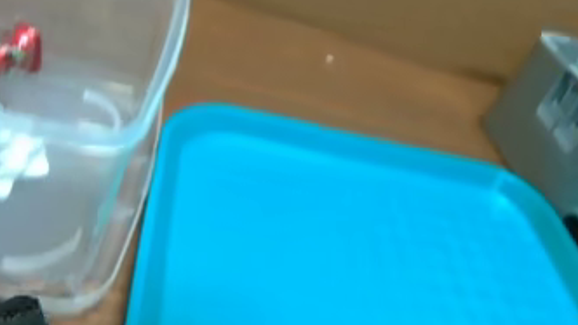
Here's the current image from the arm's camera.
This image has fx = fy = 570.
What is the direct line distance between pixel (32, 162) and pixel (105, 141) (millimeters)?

39 millimeters

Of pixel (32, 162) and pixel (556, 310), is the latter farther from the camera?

yes

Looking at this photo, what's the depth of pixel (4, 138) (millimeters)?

207 millimeters

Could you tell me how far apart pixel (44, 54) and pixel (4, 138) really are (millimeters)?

187 millimeters

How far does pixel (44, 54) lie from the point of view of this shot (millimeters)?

373 millimeters

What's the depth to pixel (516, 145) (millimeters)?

502 millimeters

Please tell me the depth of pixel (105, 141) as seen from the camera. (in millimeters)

208 millimeters

